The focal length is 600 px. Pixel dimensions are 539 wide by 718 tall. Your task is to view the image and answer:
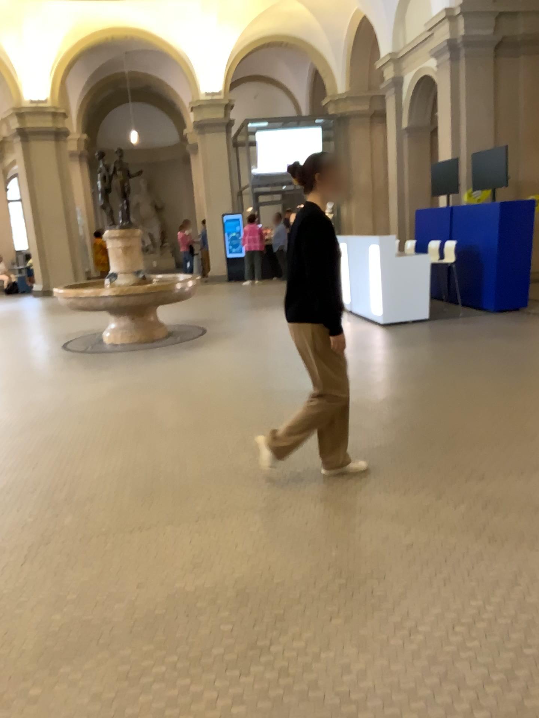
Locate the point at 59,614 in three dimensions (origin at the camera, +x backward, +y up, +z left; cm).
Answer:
(-233, -100, 82)

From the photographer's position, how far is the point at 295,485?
3.29 meters

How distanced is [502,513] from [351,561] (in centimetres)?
82

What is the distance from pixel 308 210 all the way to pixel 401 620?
6.06 ft

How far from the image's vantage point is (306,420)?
3.18 m

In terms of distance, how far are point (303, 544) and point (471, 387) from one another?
2.68 metres

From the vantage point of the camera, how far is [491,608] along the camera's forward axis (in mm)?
2172

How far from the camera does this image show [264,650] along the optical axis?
2.04 m

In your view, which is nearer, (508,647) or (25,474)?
(508,647)

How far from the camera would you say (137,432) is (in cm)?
435

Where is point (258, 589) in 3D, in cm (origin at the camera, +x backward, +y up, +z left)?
(-239, -92, 5)

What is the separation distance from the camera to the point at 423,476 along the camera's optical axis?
329 centimetres

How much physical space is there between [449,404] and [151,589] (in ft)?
9.18

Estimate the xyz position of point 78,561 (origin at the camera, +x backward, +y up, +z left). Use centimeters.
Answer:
(-269, -91, 86)

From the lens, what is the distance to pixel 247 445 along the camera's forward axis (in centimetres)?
393

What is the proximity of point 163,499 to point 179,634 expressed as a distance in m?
1.14

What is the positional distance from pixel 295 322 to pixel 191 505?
1097 millimetres

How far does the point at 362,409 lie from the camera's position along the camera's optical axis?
4.53 metres

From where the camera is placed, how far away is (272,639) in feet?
6.87
